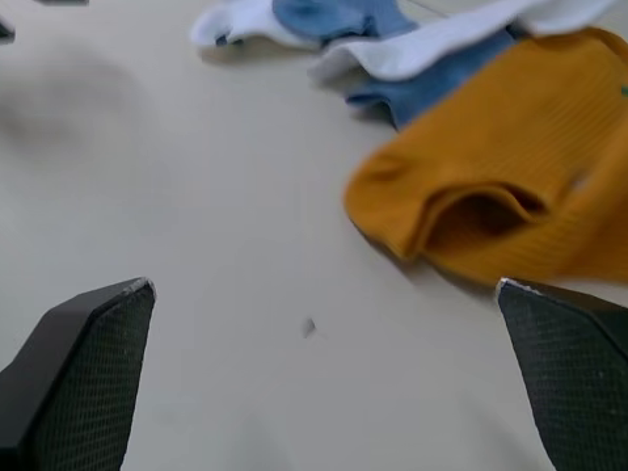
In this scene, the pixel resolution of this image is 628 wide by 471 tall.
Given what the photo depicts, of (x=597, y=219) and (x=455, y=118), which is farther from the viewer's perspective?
(x=455, y=118)

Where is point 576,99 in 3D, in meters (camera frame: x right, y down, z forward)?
(0.124, -0.064, 0.247)

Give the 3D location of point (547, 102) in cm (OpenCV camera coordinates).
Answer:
(11.0, -6.2, 24.6)

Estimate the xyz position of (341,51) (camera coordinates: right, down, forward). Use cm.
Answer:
(1.5, -10.3, 29.0)

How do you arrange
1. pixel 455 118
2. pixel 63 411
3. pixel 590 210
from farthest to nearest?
pixel 455 118 → pixel 590 210 → pixel 63 411

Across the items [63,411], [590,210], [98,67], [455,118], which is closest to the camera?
[63,411]

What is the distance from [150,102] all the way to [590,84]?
24.2 cm

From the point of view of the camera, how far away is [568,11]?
284mm

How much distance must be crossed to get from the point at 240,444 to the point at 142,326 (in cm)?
8.3

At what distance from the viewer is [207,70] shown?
1.095 feet

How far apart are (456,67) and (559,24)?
0.06 meters

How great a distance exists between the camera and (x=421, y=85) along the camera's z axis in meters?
0.28

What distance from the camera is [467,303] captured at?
0.20 m

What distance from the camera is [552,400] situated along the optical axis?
85 millimetres

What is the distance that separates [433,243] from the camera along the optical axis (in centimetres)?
21.0

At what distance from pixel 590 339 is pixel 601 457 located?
16 millimetres

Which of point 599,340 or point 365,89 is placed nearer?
point 599,340

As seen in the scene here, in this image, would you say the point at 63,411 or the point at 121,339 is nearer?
the point at 63,411

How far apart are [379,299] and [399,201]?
45 mm

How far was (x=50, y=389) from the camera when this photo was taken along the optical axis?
0.194ft

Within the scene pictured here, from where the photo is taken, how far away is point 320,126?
0.28 meters

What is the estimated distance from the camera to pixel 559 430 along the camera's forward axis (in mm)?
83

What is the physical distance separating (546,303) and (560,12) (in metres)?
0.26
